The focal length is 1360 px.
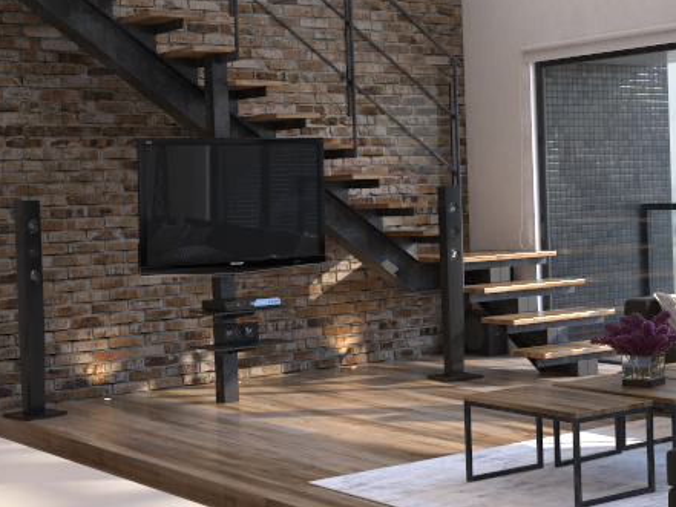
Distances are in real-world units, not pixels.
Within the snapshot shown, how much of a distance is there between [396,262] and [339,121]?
1068mm

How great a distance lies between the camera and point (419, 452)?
6.15m

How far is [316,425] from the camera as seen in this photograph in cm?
700

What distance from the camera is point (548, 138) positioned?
9.28m

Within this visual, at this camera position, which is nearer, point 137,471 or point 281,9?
point 137,471

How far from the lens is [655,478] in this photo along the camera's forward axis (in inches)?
212

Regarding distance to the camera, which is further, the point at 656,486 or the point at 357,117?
the point at 357,117

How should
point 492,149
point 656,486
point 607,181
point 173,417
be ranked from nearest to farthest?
point 656,486 < point 173,417 < point 607,181 < point 492,149

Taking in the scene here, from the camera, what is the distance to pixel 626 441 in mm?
6171

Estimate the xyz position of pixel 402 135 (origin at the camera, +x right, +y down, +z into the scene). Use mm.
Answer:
(397, -727, 8342)

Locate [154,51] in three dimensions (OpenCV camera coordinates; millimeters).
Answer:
(-1059, -1167, 7843)

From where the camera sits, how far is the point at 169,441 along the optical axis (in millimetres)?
6689

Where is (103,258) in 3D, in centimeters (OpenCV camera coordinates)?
(-142, 3, 828)

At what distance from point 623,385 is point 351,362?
3963mm

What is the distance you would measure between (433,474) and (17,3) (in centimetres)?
399

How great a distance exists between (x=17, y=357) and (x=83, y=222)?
0.88m

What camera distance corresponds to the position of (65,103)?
811 cm

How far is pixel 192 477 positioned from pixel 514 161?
4372 mm

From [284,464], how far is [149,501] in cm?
387

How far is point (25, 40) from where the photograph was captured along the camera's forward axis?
7966 mm

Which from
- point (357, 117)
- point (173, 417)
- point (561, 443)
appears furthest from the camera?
point (357, 117)

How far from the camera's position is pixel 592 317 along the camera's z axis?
8.77 meters

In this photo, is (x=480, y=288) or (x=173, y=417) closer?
(x=173, y=417)
